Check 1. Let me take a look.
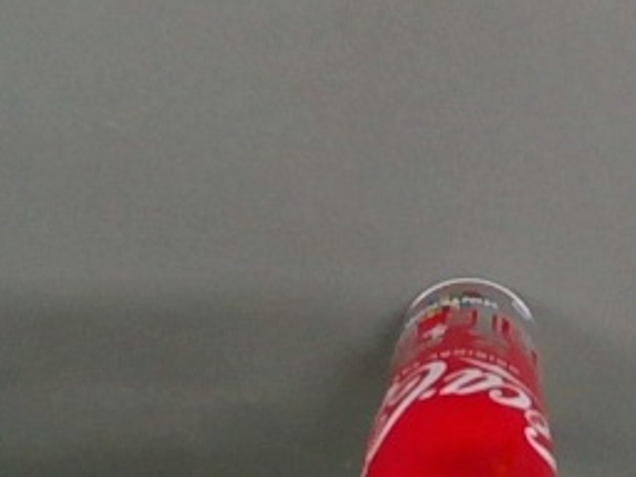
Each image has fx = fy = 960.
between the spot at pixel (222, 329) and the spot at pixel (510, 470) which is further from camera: spot at pixel (222, 329)
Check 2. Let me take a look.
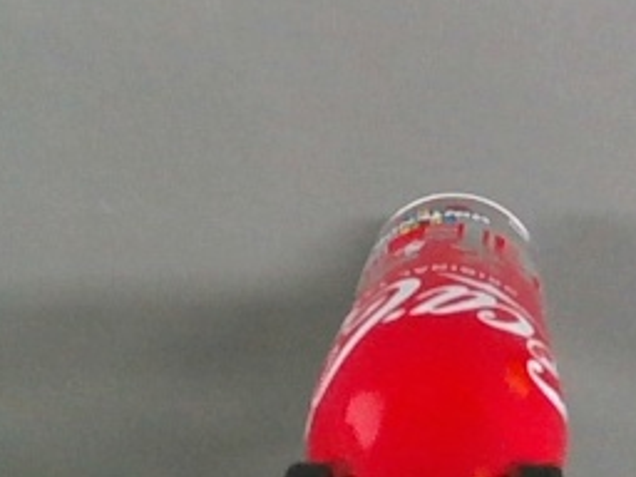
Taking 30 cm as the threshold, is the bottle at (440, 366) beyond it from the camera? no
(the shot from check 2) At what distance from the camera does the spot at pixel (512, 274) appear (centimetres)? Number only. 22.1
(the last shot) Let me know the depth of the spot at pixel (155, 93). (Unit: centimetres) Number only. 35.6
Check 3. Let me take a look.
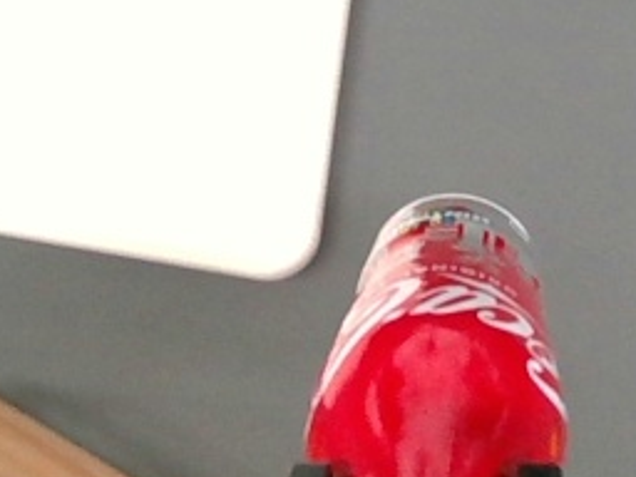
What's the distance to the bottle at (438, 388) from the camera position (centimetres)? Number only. 15.7
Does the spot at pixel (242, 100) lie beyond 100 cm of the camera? no
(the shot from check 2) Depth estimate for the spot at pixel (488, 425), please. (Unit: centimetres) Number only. 15.3
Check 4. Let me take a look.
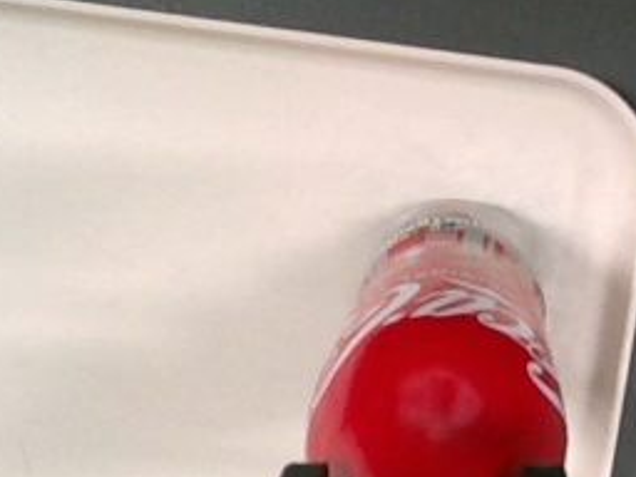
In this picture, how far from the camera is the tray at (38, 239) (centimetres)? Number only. 31.9
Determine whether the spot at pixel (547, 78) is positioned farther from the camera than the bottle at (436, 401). yes
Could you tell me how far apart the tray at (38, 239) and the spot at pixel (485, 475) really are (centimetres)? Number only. 21.6
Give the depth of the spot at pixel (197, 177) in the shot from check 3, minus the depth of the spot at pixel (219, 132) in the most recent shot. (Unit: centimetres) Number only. 28.6
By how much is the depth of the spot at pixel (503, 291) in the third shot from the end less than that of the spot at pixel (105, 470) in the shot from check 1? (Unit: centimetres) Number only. 18.4
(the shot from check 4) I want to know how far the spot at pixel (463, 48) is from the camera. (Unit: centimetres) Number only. 28.3
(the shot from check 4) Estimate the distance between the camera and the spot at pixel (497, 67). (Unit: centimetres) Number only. 28.1
